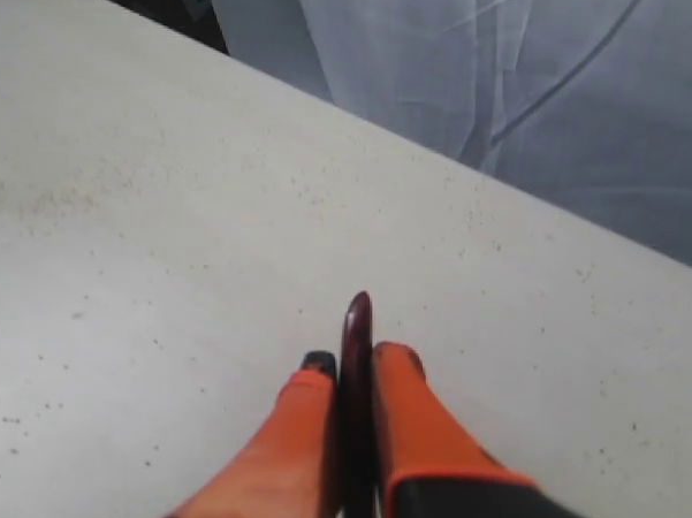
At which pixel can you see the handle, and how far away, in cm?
[357,334], 11.6 cm

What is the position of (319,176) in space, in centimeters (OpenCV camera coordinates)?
(-1.7, -5.3, 36.6)

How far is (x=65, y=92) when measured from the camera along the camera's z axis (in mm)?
430

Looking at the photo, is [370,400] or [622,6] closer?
[370,400]

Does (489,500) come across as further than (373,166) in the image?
No

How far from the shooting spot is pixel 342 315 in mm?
292

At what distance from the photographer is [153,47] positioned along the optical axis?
1.560 feet

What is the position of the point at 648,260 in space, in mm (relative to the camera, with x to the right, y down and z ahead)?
(167, 1, 315)

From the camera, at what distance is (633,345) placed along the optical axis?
279 millimetres

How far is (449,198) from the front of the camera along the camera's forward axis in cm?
35.1

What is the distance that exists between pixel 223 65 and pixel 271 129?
0.324 ft

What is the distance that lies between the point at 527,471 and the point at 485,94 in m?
0.34

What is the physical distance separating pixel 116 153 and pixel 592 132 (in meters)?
0.35

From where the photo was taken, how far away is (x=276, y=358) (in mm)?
276

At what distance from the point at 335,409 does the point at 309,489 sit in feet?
0.12

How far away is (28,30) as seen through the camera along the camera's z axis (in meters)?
0.49

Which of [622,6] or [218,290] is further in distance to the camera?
[622,6]

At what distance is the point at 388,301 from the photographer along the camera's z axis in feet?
0.98
